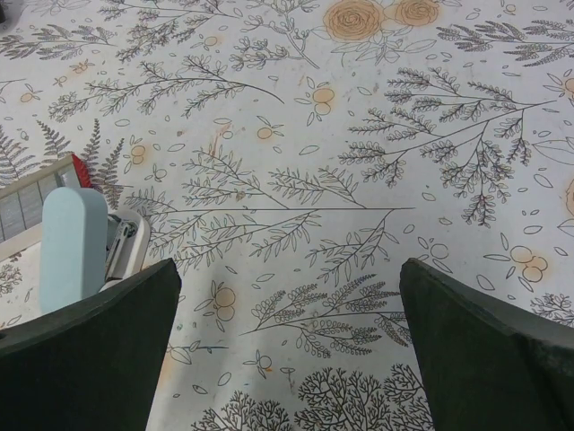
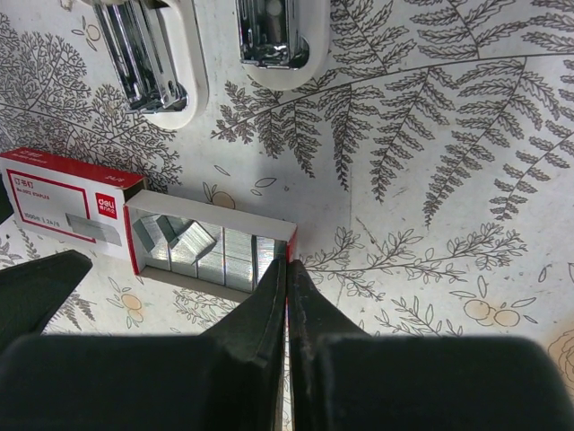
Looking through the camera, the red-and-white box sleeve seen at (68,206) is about 0.16m away.
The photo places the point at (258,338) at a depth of 0.08m.
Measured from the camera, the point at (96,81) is 0.15m away.
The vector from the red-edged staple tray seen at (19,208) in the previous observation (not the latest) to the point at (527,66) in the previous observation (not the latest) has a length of 0.30m.
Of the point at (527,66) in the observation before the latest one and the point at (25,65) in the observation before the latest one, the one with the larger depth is the point at (25,65) in the observation before the latest one.
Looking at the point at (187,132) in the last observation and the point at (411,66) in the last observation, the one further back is the point at (187,132) in the last observation.
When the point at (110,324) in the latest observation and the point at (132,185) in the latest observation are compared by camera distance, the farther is the point at (110,324) in the latest observation.
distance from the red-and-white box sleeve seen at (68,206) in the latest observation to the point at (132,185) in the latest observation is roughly 0.03m
